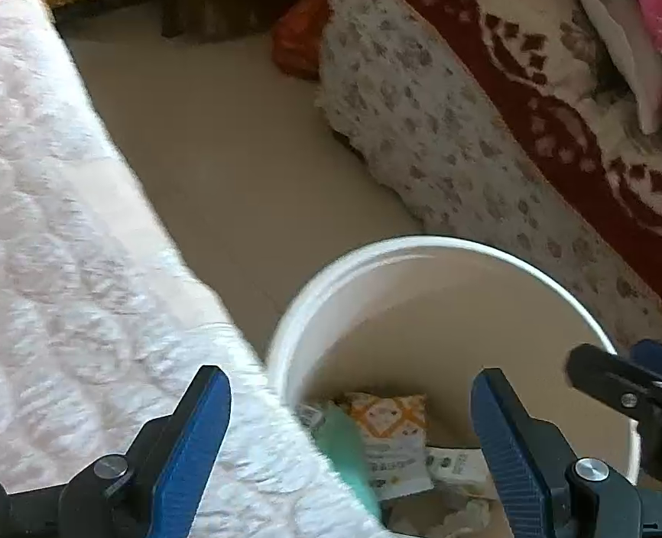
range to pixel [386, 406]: 0.46 m
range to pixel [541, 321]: 0.36 m
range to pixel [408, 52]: 0.67 m
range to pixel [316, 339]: 0.33 m
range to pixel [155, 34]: 1.24 m
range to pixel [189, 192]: 0.86 m
